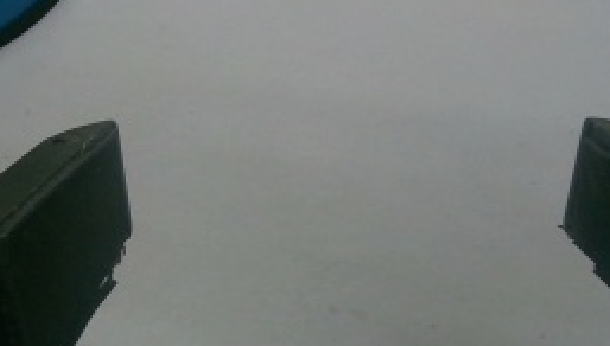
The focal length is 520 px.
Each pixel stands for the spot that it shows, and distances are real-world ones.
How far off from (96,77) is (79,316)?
15.7cm

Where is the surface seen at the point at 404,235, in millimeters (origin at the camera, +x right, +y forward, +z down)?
(31, 160, 19)

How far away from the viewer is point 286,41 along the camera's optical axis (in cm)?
21.2

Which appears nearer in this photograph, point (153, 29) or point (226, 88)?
point (226, 88)

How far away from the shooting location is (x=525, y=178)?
16.6cm

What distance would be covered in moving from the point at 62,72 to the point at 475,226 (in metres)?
0.176

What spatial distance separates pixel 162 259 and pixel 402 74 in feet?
0.359

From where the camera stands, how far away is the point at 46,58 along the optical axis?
22.4 cm

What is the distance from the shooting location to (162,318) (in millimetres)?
154

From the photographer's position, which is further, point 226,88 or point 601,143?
point 226,88

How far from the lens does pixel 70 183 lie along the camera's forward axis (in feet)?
0.254

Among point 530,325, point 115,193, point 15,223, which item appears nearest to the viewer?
point 15,223

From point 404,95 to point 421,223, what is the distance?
0.053 m

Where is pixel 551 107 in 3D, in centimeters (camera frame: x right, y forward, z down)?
(8.7, 17.9, -2.3)

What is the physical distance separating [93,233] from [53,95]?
0.151m

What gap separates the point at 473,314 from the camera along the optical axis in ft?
0.476

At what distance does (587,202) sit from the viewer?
0.291 feet

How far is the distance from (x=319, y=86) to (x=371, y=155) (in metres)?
0.038

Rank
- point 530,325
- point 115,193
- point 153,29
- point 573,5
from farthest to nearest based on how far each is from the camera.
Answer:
point 153,29 > point 573,5 > point 530,325 > point 115,193

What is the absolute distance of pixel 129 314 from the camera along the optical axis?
15.6cm

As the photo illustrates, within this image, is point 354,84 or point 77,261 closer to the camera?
point 77,261

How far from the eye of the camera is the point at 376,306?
5.88 inches

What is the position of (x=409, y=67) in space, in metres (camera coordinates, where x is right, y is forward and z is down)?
(0.040, 0.197, -0.041)
